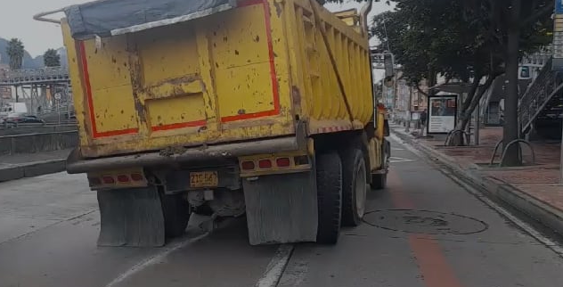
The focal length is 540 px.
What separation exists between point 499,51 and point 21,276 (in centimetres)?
1401

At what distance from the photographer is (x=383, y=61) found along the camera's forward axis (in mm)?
10816

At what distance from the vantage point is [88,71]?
231 inches

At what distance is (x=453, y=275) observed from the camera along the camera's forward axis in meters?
5.25

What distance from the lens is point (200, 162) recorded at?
573cm

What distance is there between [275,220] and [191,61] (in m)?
1.88

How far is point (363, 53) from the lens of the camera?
8.84m

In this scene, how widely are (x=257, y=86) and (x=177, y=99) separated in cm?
89

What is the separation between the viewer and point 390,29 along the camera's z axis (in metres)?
27.9

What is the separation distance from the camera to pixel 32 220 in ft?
26.8

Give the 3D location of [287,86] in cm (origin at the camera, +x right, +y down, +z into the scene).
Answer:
(6, -54, 517)

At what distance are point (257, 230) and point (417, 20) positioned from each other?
41.5ft

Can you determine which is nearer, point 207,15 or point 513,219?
point 207,15

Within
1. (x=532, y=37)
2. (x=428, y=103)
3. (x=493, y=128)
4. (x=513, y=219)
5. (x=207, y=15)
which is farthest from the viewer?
(x=493, y=128)

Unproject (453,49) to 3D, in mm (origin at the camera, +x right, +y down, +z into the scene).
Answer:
(6505, -3547, 20356)

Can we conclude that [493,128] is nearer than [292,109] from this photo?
No

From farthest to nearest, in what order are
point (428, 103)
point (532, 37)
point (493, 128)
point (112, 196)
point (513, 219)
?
point (493, 128) > point (428, 103) > point (532, 37) > point (513, 219) > point (112, 196)

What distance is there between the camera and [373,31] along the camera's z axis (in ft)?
114

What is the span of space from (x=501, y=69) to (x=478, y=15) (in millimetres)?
7412

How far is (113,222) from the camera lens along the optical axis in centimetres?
641

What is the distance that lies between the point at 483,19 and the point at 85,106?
39.4ft

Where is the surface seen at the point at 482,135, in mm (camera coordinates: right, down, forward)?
(11548, -436, 31023)

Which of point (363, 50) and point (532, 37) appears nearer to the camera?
point (363, 50)
